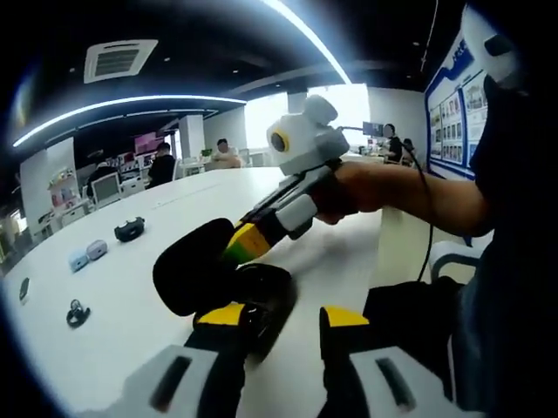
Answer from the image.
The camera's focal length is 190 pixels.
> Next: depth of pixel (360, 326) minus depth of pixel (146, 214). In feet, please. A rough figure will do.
-1 foot
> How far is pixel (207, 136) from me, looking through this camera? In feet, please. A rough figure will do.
20 feet
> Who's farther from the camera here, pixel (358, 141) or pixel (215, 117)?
Pixel (215, 117)
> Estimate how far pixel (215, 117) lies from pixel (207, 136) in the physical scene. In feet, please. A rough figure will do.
3 feet
